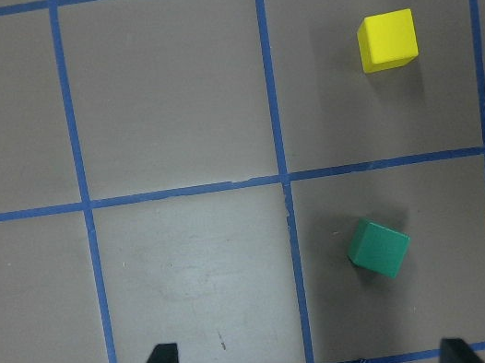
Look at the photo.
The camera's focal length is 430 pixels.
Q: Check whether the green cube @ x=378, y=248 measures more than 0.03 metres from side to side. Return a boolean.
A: True
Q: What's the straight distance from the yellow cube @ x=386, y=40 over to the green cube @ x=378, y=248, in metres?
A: 0.219
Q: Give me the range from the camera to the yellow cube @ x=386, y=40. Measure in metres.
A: 0.446
